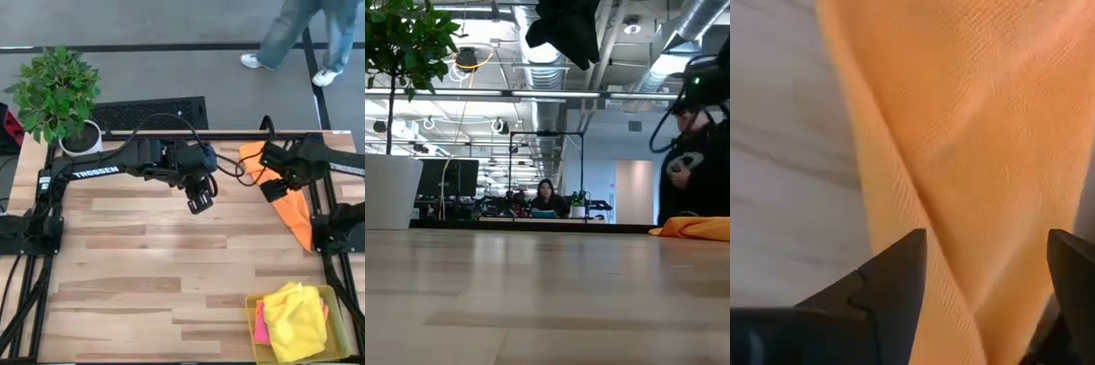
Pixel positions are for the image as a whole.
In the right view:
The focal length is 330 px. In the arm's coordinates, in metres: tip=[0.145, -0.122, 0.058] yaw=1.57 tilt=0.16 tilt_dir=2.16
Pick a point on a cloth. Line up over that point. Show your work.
Cloth: at (976, 132)
Where the gripper would land: (961, 188)
Error right in the picture ~ 0.007 m
Error up in the picture ~ 0.028 m
Picture right, in the arm's axes = (cos(yaw), sin(yaw)) = (cos(1.57), sin(1.57)) = (0.001, 1.000)
Picture up, in the arm's axes = (-sin(yaw), cos(yaw)) = (-1.000, 0.001)
Move = error right * picture right + error up * picture up = 0.007 * (0.001, 1.000) + 0.028 * (-1.000, 0.001) = (-0.028, 0.007) m
New position = tip + move = (0.145, -0.122) + (-0.028, 0.007) = (0.117, -0.115) m
Distance to move = sqrt((-0.028)**2 + 0.007**2) = 0.029 m
Lined up before moving (within 0.02 m)? 0.029 >= 0.02, so no
